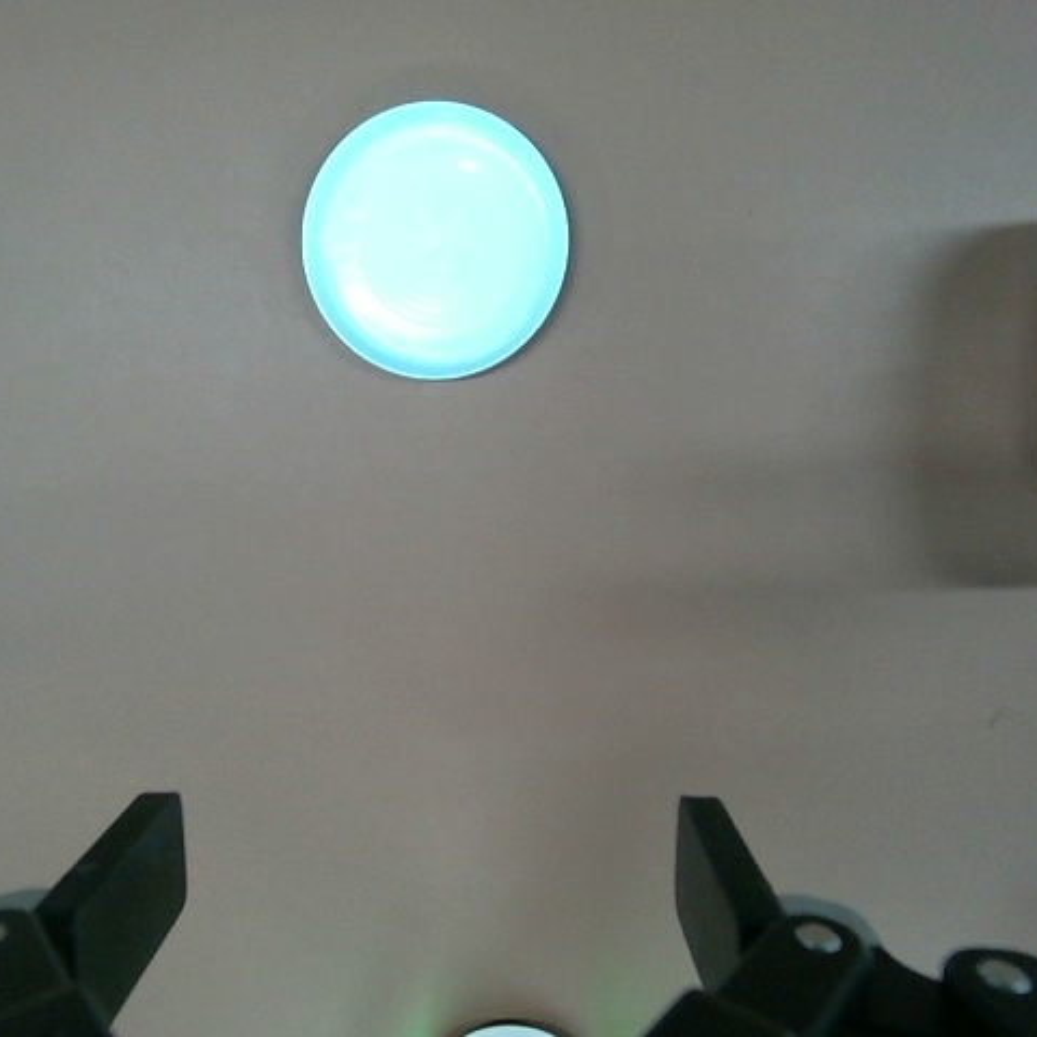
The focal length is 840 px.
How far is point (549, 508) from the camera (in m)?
0.624
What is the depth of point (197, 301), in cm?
61.0
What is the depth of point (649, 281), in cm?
59.2
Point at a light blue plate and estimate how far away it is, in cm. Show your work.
Position in the image: (435, 221)
Endpoints: (435, 102), (435, 379)
Span in the image = 379 - 102 = 277 px
Physical span ~ 18.5 cm
Distance from the camera = focal length * physical span / span in the image = 840 * 18.5 / 277 = 56.1 cm
